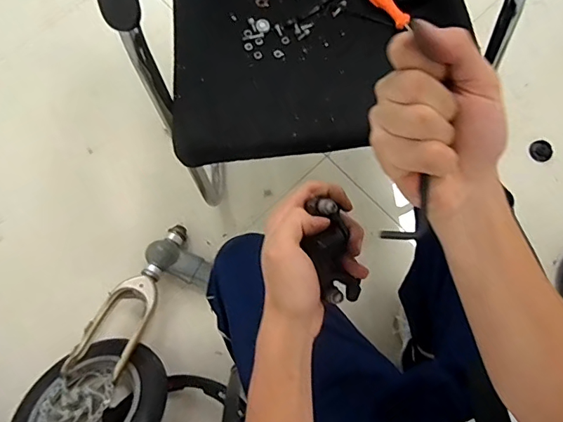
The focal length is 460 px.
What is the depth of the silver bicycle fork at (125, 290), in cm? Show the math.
Edges: (168, 230), (68, 384)
Physical size ≈ 38.8 cm
Apparent size = √((168 - 68)² + (384 - 230)²) = 184 px
Distance = focal length · physical size / apparent size = 460 · 38.8 / 184 = 97.0 cm
